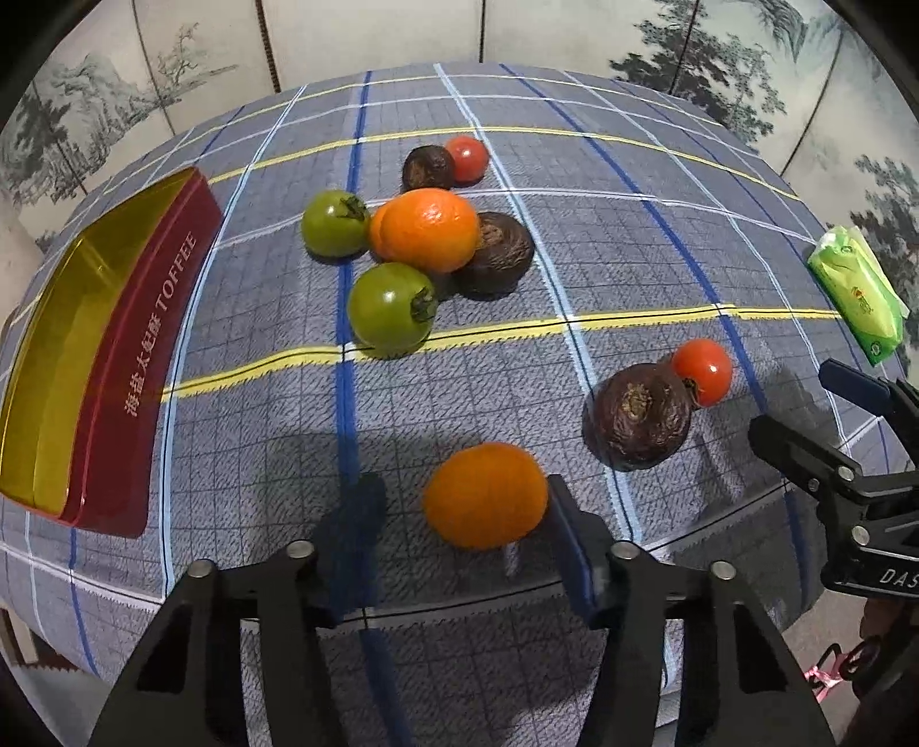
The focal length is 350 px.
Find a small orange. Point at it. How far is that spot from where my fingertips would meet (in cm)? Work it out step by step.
Where the fingertips would meet: at (460, 480), depth ≈ 13.1 cm
Small orange: at (486, 495), depth ≈ 9.6 cm
Forward = object depth - fingertip depth = 9.6 - 13.1 = -3.5 cm
Right of the fingertips ≈ 0.7 cm
Down from the fingertips ≈ -0.5 cm
Distance = sqrt(forward^2 + right^2 + down^2) = sqrt((-3.5)^2 + 0.7^2 + (-0.5)^2) = 3.6 cm
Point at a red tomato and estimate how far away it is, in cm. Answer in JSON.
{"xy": [702, 371], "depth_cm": 12.4}
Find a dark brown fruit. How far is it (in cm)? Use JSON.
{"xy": [638, 417], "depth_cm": 11.6}
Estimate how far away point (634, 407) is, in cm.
11.8
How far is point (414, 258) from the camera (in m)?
0.13
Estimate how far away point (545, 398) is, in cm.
14.3
